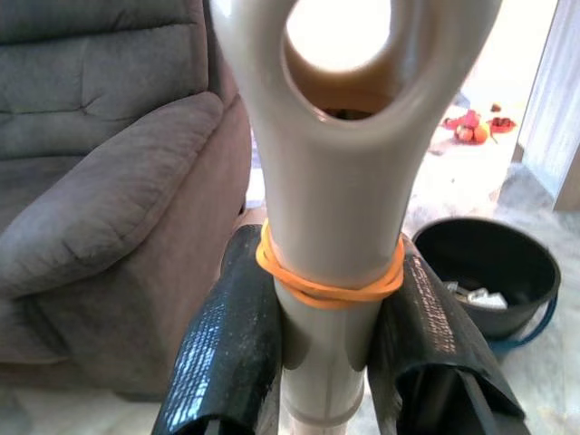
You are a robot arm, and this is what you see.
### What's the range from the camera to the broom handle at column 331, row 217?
0.063 m

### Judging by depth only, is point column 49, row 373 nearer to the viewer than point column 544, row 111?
Yes

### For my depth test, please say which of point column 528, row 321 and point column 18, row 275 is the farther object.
Point column 528, row 321

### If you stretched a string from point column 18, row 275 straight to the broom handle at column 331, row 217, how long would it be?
0.670 m

